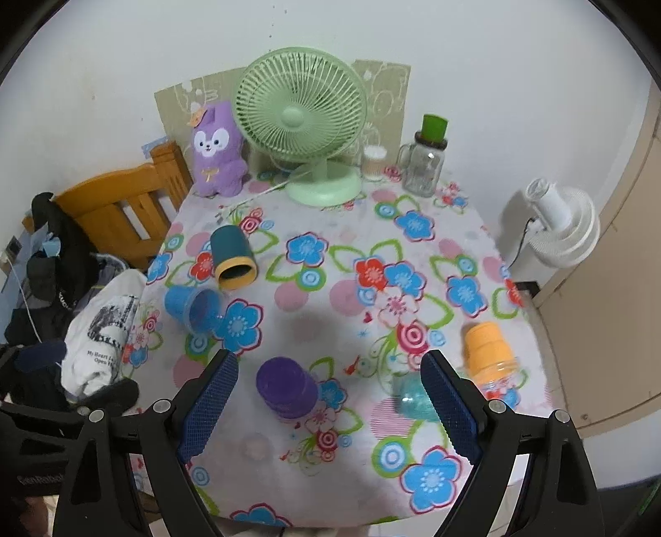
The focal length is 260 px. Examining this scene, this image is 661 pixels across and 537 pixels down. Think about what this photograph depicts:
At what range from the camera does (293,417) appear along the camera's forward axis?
0.271 metres

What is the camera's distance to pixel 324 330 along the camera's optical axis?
35.8 cm

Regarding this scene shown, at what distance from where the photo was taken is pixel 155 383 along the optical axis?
0.971ft

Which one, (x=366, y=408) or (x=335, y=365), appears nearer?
(x=366, y=408)

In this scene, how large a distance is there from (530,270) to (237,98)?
59.83 inches

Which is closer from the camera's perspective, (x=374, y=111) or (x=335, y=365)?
(x=335, y=365)

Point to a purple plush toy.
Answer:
(217, 151)

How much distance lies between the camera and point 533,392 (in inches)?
10.88

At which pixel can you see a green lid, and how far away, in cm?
(434, 128), 43.1 cm

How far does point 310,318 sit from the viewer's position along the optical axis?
0.371 metres

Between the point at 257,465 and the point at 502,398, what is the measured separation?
0.352 m

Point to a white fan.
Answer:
[556, 223]

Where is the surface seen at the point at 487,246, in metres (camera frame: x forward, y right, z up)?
(0.464, 0.327, 0.050)

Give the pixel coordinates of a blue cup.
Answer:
[192, 307]

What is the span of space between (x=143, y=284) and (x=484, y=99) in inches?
41.71

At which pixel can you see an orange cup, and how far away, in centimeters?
(487, 350), 27.5 centimeters

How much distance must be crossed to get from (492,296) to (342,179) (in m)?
0.395

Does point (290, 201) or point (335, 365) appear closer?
point (335, 365)

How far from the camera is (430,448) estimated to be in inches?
9.82

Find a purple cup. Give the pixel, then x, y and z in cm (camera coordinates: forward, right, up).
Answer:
[286,387], at (23.6, -4.5, -11.9)

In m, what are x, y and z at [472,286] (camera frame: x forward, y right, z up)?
(0.402, 0.249, -0.029)

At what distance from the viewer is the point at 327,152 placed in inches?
16.21

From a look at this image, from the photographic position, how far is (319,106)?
1.052 ft
